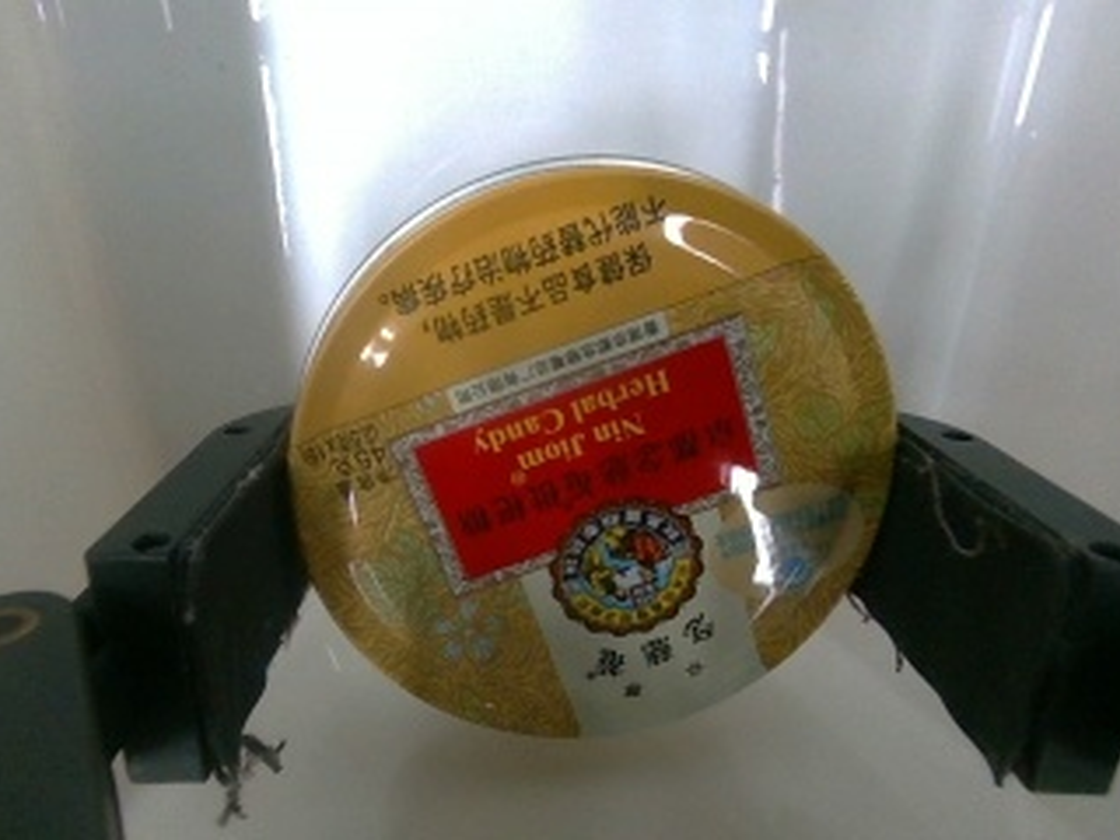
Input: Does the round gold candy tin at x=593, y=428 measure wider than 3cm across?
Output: Yes
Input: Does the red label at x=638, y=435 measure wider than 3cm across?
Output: No
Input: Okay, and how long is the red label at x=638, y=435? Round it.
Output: It measures roughly 3cm.
